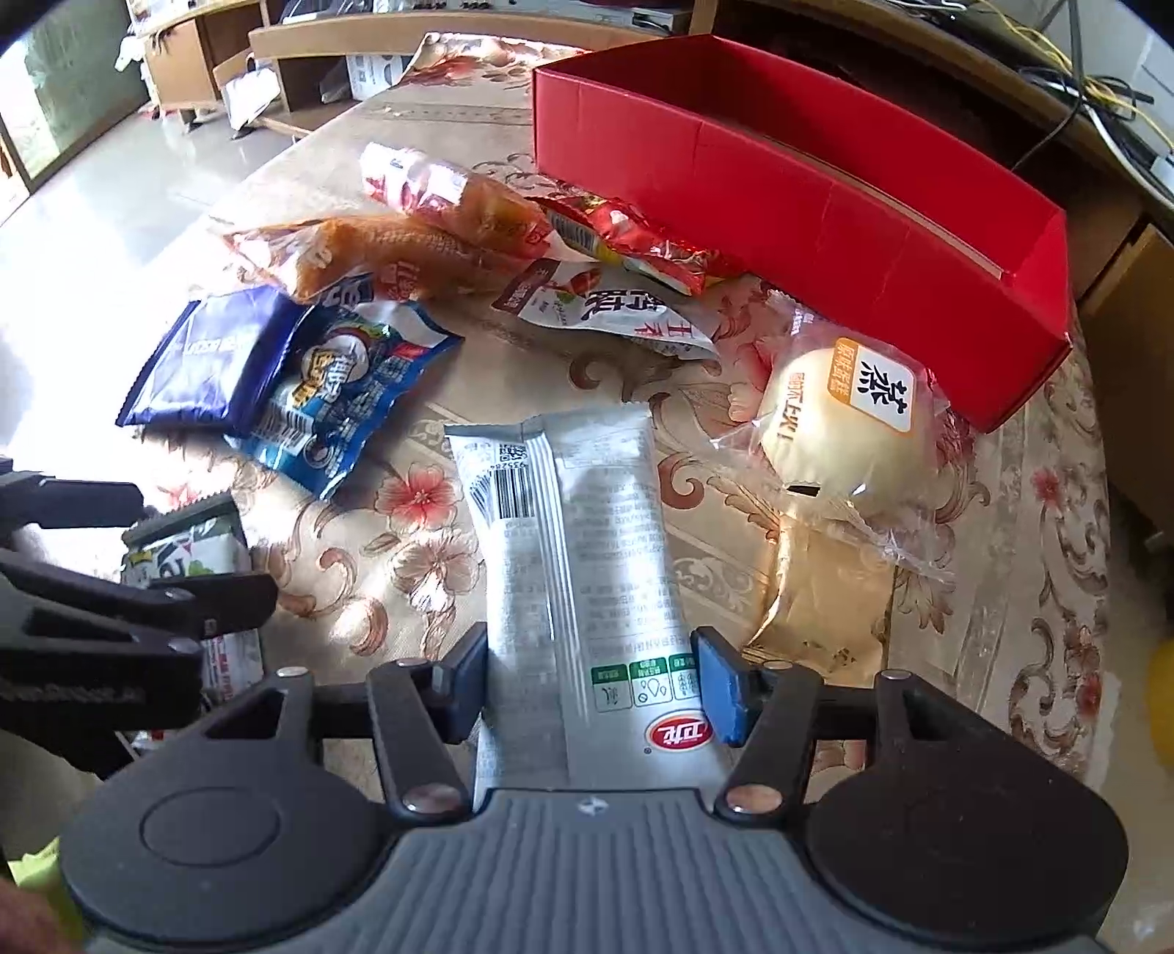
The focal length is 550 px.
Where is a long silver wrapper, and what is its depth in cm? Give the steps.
Location: (580, 543)
Opposite edges: (487, 623), (677, 596)
Apparent span = √((677 - 487)² + (623 - 596)²) = 192 px
Physical span ≈ 4.7 cm
Depth = focal length · physical span / apparent span = 550 · 4.7 / 192 = 13.5 cm
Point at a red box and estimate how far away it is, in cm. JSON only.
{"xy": [792, 220], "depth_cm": 20.1}
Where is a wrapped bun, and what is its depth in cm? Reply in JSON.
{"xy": [843, 432], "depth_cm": 14.9}
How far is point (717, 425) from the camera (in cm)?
20.2
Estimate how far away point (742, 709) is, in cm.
9.3
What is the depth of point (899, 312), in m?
0.197
